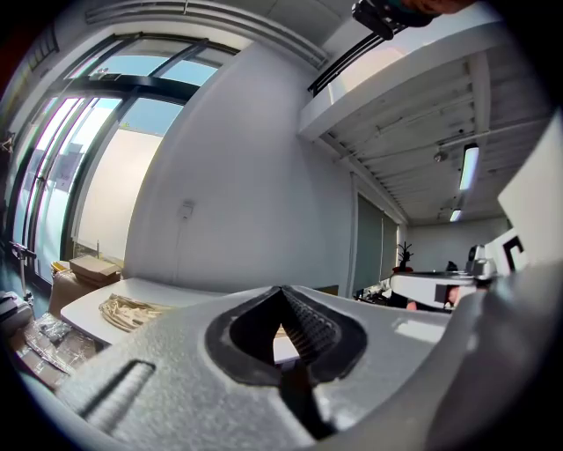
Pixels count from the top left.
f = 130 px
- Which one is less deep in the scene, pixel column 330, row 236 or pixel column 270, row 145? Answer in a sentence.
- Of pixel column 330, row 236 and pixel column 270, row 145, nearest the camera position is pixel column 270, row 145.
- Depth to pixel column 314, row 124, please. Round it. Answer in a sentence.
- Pixel column 314, row 124 sits 1.2m from the camera.
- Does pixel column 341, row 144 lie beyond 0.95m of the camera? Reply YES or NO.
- YES
